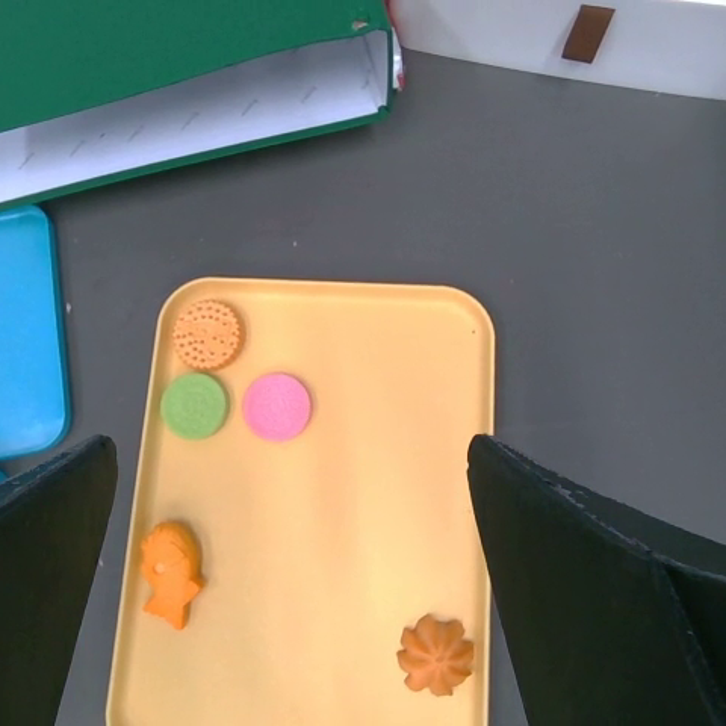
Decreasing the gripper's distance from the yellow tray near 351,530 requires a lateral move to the right.
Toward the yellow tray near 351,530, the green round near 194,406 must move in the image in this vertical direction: down.
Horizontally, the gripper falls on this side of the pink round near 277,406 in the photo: right
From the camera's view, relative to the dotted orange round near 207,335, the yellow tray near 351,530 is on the right.
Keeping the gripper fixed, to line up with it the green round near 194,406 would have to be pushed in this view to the right.
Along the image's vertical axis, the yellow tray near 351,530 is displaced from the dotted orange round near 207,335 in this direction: down.
